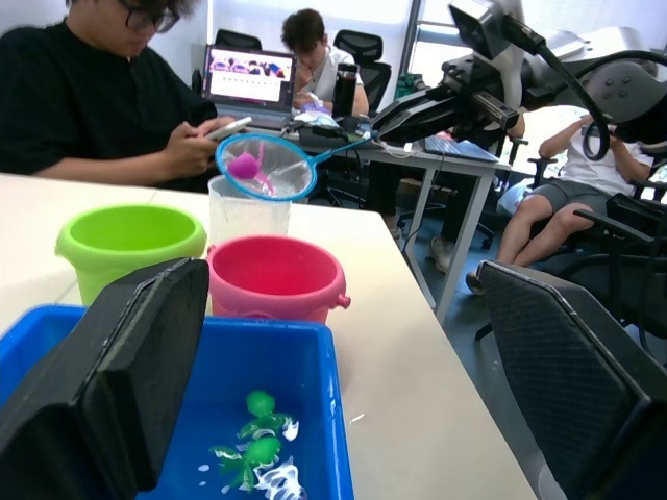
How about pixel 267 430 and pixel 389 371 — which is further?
pixel 389 371

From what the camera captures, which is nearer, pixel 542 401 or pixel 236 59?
pixel 542 401

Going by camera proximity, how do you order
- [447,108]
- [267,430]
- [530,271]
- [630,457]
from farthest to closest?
[447,108], [267,430], [530,271], [630,457]

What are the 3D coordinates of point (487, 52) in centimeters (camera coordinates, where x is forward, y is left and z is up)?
(31.6, -12.4, 15.7)

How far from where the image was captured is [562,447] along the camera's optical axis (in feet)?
0.230

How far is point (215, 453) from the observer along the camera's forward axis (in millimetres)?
251

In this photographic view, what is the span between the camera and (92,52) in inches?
33.47

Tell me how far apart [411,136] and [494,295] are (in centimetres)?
30.2

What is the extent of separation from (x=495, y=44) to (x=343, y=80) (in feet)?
3.429

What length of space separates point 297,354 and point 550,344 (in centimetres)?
22.3

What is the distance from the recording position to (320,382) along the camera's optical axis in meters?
0.235

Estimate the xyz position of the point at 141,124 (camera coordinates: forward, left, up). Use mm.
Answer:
(917, 427, 289)

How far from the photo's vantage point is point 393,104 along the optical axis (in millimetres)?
375

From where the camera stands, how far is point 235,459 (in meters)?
0.247

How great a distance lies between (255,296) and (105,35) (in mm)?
850

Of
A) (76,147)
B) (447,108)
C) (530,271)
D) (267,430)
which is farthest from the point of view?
(76,147)

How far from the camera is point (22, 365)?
238 millimetres

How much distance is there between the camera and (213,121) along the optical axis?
874 mm

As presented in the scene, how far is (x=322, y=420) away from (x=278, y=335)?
0.246 ft

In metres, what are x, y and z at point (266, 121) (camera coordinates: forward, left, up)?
(1.209, 0.189, 0.389)

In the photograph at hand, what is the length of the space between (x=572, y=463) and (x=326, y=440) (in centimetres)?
15.1

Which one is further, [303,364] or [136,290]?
[303,364]

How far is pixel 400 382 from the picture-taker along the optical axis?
363mm
